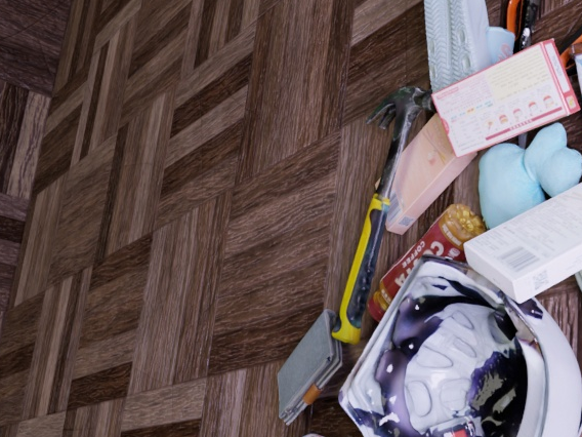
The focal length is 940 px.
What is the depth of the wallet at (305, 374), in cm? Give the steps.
Endpoints: (330, 310), (286, 424)
True size ≈ 16.1 cm
Size in pixels = √((330 - 286)² + (424 - 310)²) = 122 px
Depth = focal length × true size / size in pixels = 940 × 16.1 / 122 = 124.0 cm
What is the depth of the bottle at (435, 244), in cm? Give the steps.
Endpoints: (475, 213), (372, 320)
True size ≈ 17.0 cm
Size in pixels = √((475 - 372)² + (320 - 213)²) = 149 px
Depth = focal length × true size / size in pixels = 940 × 17.0 / 149 = 107.2 cm
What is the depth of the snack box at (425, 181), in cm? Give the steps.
Endpoints: (472, 152), (395, 233)
True size ≈ 13.8 cm
Size in pixels = √((472 - 395)² + (233 - 152)²) = 112 px
Depth = focal length × true size / size in pixels = 940 × 13.8 / 112 = 115.8 cm
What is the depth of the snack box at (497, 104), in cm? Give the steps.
Endpoints: (442, 122), (566, 73)
True size ≈ 13.9 cm
Size in pixels = √((566 - 442)² + (122 - 73)²) = 133 px
Depth = focal length × true size / size in pixels = 940 × 13.9 / 133 = 98.2 cm
